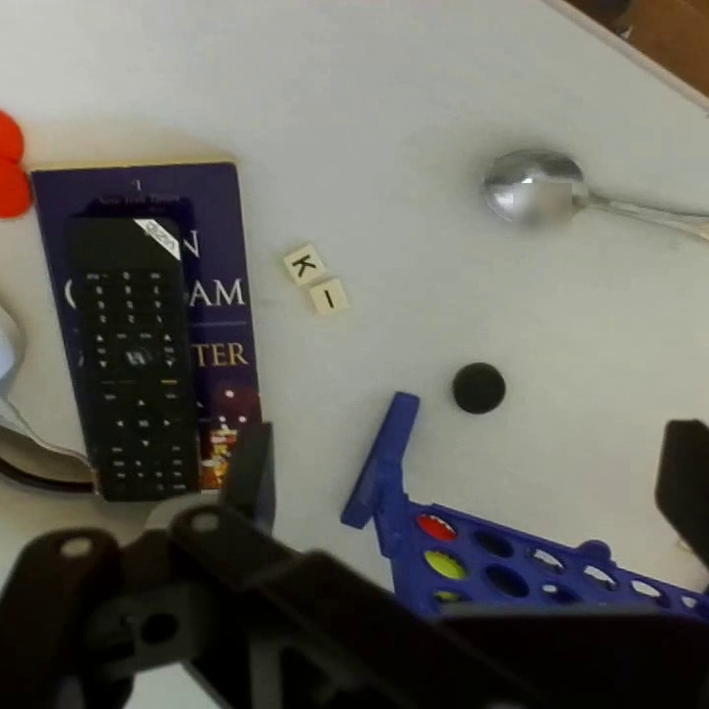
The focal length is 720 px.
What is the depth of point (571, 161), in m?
0.376
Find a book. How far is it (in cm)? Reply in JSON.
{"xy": [220, 296], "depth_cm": 38.8}
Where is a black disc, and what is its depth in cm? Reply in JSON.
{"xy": [479, 387], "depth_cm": 43.8}
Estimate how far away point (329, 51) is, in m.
0.368
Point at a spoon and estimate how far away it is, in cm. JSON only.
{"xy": [645, 212], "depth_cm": 39.8}
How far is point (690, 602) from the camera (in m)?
0.438
